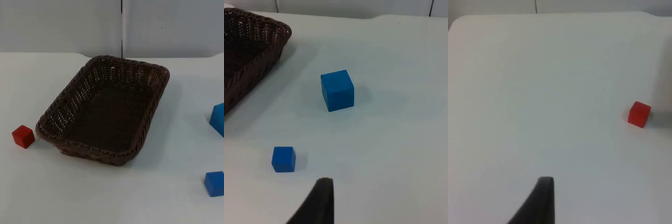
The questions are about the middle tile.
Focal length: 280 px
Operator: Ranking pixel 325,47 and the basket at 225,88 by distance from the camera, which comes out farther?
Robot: Pixel 325,47 is the more distant one.
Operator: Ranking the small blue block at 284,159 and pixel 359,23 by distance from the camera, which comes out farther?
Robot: Pixel 359,23 is the more distant one.
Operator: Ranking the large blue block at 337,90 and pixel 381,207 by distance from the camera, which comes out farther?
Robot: The large blue block at 337,90 is the more distant one.
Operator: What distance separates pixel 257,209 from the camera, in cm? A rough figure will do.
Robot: Roughly 41 cm from the viewpoint.
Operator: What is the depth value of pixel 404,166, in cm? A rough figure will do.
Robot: The depth is 44 cm.
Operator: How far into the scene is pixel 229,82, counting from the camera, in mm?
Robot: 482 mm.
